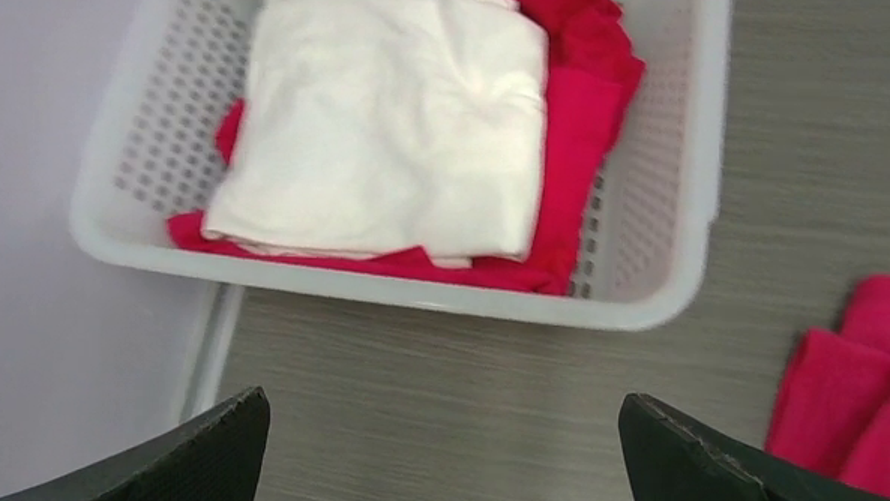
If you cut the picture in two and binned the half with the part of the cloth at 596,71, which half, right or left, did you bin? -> Right.
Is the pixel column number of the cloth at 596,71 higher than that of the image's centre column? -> Yes.
